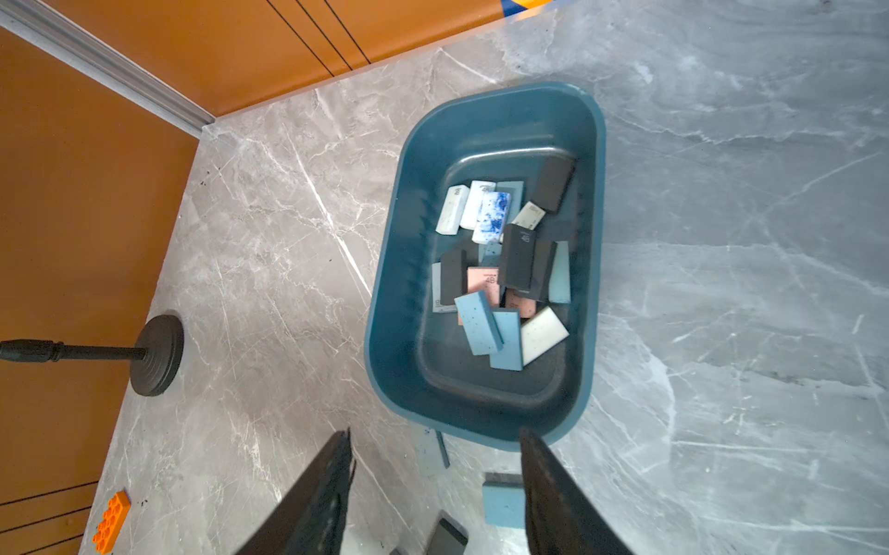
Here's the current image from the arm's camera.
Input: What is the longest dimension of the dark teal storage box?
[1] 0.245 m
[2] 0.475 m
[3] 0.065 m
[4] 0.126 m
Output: 1
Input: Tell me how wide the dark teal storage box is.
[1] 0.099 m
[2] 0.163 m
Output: 2
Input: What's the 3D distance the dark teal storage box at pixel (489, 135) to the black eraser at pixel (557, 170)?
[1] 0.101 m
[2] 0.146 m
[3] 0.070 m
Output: 3
